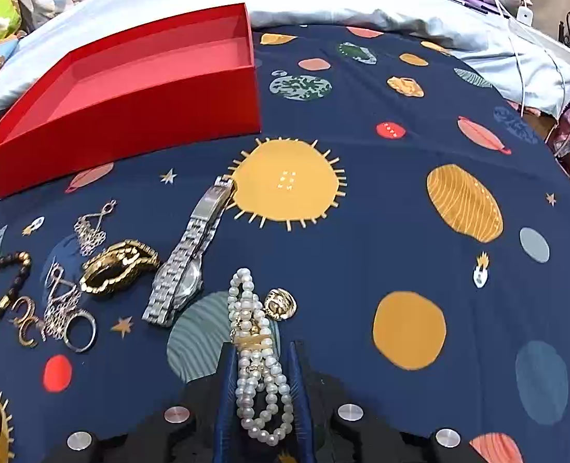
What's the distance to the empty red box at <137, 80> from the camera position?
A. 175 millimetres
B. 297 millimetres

B. 297 millimetres

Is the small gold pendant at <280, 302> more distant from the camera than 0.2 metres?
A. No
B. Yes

A. No

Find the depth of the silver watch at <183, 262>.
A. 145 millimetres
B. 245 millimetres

A. 145 millimetres

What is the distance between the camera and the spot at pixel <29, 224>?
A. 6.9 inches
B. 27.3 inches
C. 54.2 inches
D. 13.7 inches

A. 6.9 inches

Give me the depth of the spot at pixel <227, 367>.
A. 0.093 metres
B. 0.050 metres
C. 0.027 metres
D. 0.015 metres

A. 0.093 metres

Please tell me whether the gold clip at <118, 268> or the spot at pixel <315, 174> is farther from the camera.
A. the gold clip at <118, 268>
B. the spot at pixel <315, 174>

B. the spot at pixel <315, 174>

